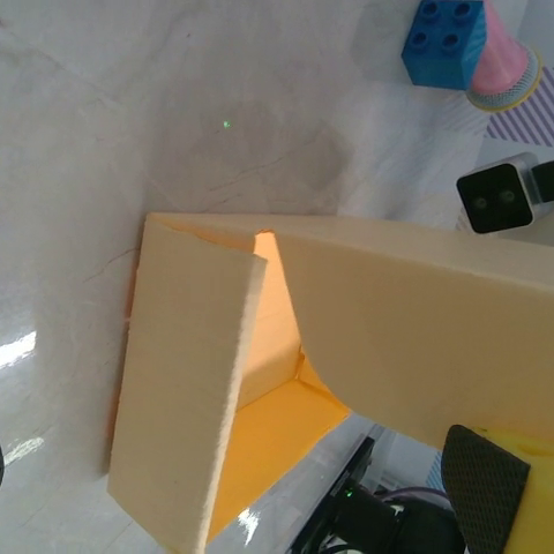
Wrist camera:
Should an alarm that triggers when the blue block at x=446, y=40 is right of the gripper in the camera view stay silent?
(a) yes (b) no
(b)
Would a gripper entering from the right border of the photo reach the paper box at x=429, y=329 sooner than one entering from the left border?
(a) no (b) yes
(b)
